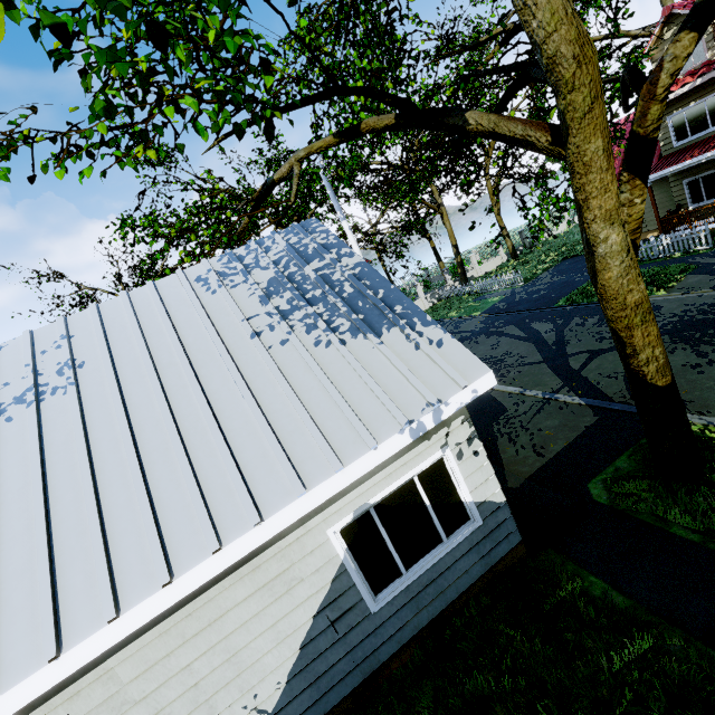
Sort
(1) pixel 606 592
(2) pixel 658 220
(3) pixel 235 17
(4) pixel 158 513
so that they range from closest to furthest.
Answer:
(3) pixel 235 17
(4) pixel 158 513
(1) pixel 606 592
(2) pixel 658 220

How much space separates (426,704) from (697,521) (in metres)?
4.44

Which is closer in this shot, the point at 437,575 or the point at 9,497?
the point at 9,497

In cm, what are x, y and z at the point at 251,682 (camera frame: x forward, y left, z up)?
(421, 124, -383)

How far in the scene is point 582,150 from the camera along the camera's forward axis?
4320 mm

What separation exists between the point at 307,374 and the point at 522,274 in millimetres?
24596

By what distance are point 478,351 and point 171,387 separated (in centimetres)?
1377

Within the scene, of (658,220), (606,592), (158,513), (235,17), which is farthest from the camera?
(658,220)

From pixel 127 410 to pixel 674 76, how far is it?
25.8 ft

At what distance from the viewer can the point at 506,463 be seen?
8.05 metres

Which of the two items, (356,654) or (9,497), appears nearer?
(9,497)

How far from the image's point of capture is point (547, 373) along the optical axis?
37.1ft

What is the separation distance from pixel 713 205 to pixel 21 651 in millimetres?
23754

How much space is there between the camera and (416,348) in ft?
16.5

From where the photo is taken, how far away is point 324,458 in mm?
4102

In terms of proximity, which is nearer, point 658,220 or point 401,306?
point 401,306

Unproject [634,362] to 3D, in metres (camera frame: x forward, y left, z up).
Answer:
(5.16, -3.99, -0.07)

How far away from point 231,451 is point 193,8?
406 centimetres

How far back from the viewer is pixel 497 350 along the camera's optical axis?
49.7 ft

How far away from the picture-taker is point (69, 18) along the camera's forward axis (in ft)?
9.12

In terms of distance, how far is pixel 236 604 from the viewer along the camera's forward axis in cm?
413

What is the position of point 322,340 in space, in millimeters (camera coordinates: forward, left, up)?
(5223, 514, 253)

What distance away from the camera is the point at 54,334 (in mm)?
5680
